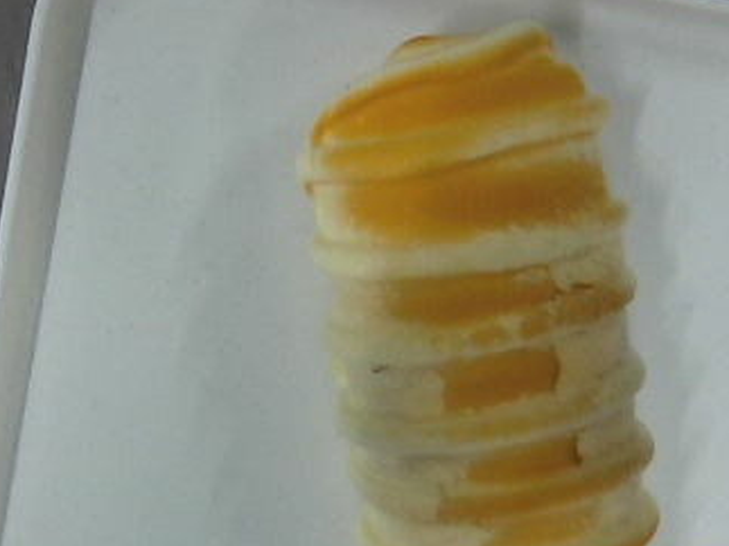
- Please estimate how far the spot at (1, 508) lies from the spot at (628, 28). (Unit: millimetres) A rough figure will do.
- 186mm.
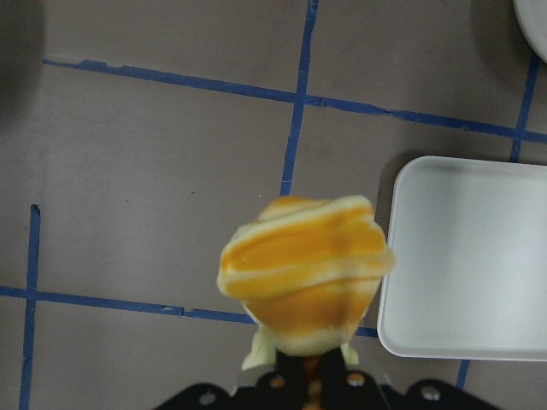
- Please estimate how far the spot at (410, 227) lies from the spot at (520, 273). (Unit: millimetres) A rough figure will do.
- 140mm.
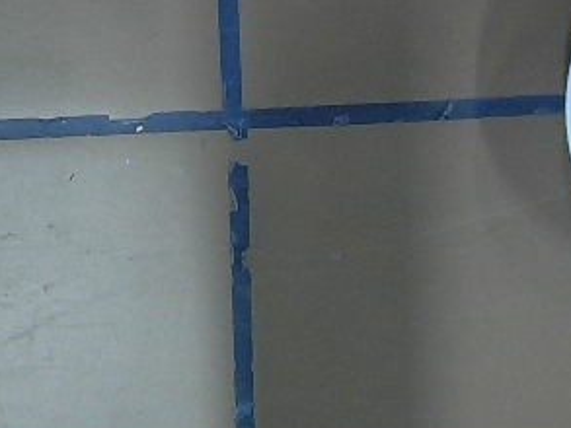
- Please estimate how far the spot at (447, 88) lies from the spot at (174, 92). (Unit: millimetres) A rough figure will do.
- 135mm.
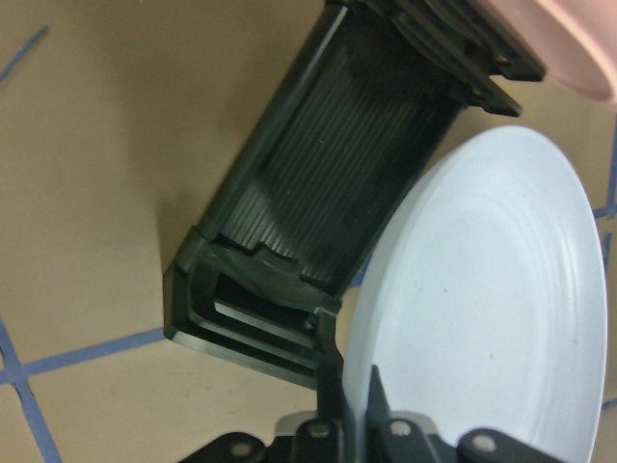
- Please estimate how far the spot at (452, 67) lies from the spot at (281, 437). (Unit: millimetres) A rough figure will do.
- 207mm.
